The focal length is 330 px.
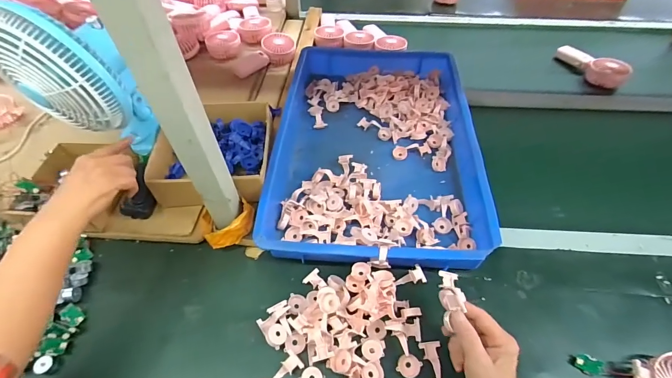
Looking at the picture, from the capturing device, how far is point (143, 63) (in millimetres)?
323

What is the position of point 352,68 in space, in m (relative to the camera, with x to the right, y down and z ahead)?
(0.041, -0.307, 0.853)

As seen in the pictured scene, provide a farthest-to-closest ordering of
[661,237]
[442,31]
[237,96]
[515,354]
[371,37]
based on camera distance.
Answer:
1. [442,31]
2. [371,37]
3. [237,96]
4. [661,237]
5. [515,354]

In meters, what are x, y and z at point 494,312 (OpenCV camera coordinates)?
(0.239, 0.186, 0.505)

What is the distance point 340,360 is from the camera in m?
0.437

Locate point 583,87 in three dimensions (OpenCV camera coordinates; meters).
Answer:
(0.652, -0.268, 0.879)

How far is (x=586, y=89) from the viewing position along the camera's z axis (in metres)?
0.881

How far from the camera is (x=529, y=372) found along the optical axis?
46.0 centimetres

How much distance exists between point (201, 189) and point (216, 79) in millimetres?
437

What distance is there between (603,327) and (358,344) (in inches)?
14.63

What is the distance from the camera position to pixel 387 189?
0.651 m

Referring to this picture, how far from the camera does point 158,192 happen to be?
58.9 centimetres

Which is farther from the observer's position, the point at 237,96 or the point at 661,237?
the point at 237,96

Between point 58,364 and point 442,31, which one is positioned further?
point 442,31

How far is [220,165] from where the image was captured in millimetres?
479

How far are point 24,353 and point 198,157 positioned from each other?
0.296 meters

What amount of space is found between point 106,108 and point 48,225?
18.7cm

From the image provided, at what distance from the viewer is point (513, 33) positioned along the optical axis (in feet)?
3.874

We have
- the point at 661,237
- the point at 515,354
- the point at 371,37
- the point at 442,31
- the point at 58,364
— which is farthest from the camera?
the point at 442,31

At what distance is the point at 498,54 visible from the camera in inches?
49.86

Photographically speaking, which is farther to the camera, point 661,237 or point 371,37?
point 371,37

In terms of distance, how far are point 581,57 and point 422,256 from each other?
0.746 meters

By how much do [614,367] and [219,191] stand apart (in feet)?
1.991
